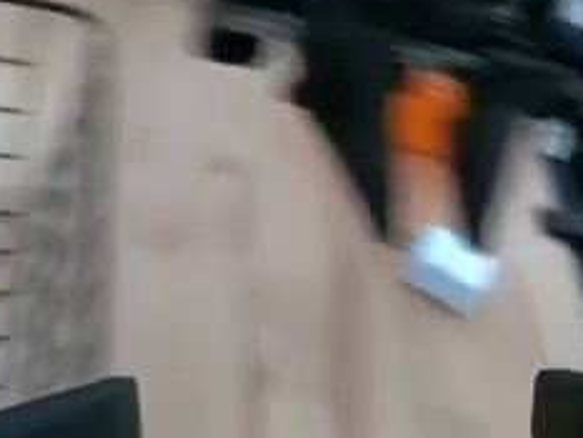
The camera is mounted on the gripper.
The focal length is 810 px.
Question: Which is the more distant of the point at (286, 289) and the point at (253, 153)?
Answer: the point at (253, 153)

Question: How much more depth does the point at (193, 116) have than the point at (143, 221)? No need to be exact.
Answer: 3 in

Question: Tell me which of the point at (571, 226) and the point at (188, 234) is more distant from the lens.
Answer: the point at (571, 226)

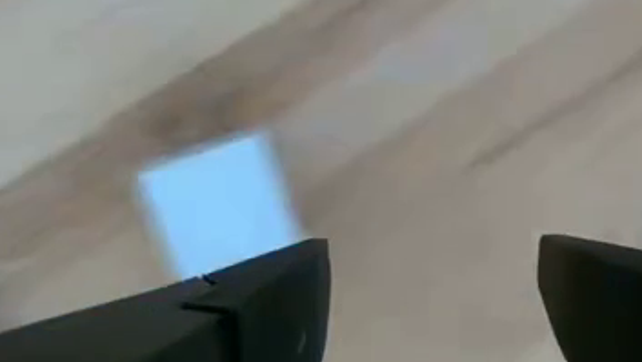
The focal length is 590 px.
Question: Which is the more distant of the point at (542, 124) and the point at (231, 330)?
Answer: the point at (542, 124)

Question: How much more depth does the point at (117, 248) have than the point at (235, 324)? No need to be exact.
Answer: 4 in

Question: Tell me which of the point at (528, 262) and the point at (184, 151) is more distant from the lens.
Answer: the point at (528, 262)

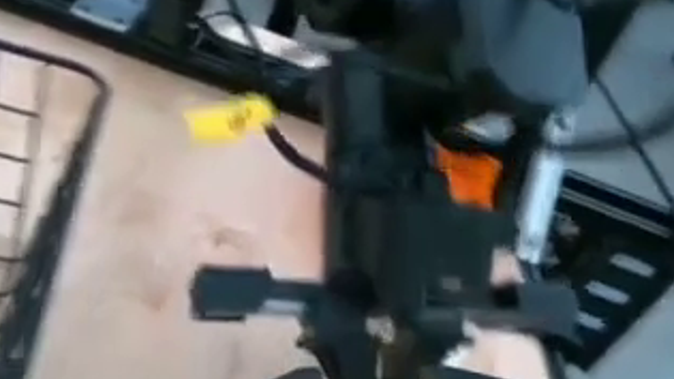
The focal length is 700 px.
Question: Which is the more distant of the point at (69, 202) and the point at (366, 180)?
Answer: the point at (366, 180)

Question: How much more depth does the point at (668, 373) have than the point at (349, 292)? No need to be exact.
Answer: 72 in

Question: Tell me which of the point at (238, 69) and the point at (330, 375) is more distant from the lens.
Answer: the point at (238, 69)

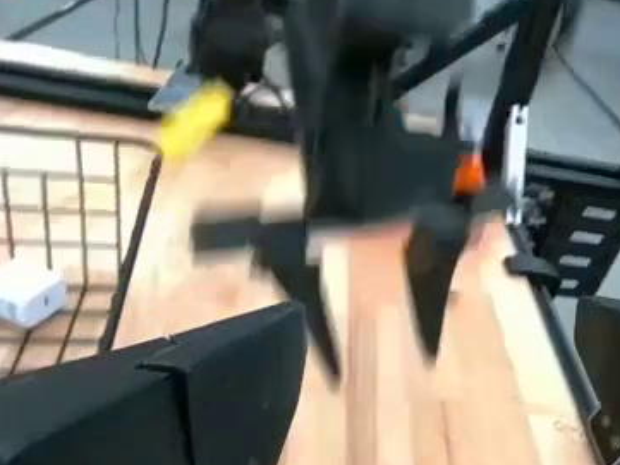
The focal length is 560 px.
Question: Which is the more distant of the point at (579, 217) and the point at (442, 16)?
Answer: the point at (579, 217)

Question: How much more depth does the point at (354, 374) have than the point at (340, 184)? No need to be exact.
Answer: 6 in

Question: Tell me which of the point at (14, 184) and the point at (16, 412) is more distant from the lens.
Answer: the point at (14, 184)

